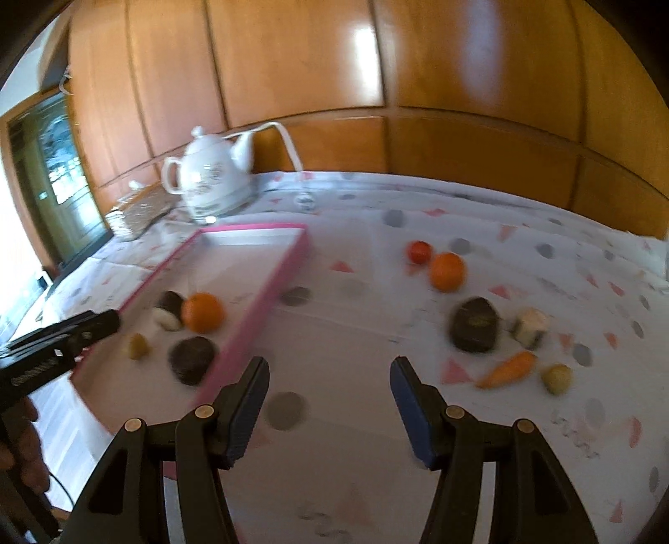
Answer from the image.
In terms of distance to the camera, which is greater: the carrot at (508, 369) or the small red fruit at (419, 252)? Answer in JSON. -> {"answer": "small red fruit"}
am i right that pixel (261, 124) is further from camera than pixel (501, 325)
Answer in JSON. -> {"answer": true}
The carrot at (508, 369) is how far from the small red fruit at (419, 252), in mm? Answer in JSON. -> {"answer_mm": 159}
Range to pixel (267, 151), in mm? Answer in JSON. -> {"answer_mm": 507}
